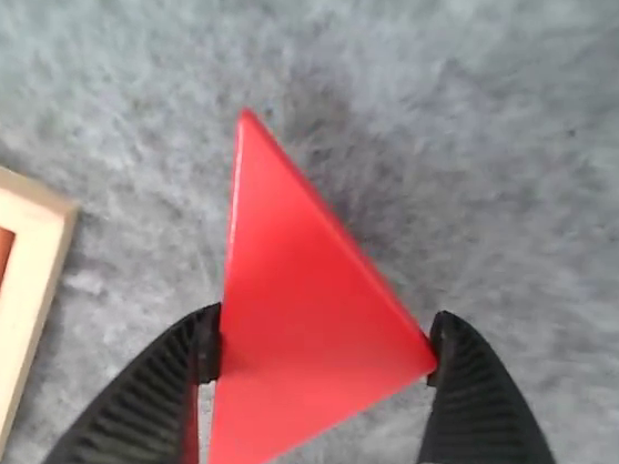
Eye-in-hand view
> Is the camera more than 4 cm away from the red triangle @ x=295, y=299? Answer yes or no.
Yes.
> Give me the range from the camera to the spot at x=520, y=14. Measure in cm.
10.2 cm.
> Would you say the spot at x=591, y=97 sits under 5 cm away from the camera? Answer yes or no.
No.
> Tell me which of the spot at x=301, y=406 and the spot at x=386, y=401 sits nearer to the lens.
The spot at x=301, y=406.
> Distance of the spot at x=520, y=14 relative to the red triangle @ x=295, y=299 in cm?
7.3 cm.
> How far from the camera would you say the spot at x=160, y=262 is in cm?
12.5 cm.
